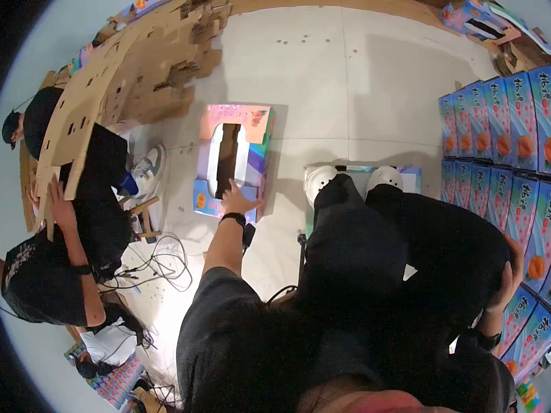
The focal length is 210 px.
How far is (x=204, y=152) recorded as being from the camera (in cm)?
69.9

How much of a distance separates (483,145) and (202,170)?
3.080 feet

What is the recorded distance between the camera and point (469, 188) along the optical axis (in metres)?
0.471

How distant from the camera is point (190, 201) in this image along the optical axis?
2.805 ft

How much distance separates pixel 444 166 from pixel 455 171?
8.2 centimetres

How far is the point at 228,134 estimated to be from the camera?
29.03 inches

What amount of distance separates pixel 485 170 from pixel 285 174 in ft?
2.261

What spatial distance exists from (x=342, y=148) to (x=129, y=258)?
129.6 centimetres

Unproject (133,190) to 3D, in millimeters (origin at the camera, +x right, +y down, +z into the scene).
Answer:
(-625, -66, 765)

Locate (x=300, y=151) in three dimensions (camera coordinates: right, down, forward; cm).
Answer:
(8.8, -19.5, 73.1)

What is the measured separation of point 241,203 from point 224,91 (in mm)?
485

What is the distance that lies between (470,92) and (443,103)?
0.597ft

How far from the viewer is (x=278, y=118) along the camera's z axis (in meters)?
0.720

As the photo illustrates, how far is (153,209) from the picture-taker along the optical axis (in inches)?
35.90

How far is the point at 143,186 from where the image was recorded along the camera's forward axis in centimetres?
81.0

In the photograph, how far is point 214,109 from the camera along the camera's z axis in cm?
66.1

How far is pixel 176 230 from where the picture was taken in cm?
90.0

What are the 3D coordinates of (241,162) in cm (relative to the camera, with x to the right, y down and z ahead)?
(-11.5, -14.3, 67.9)
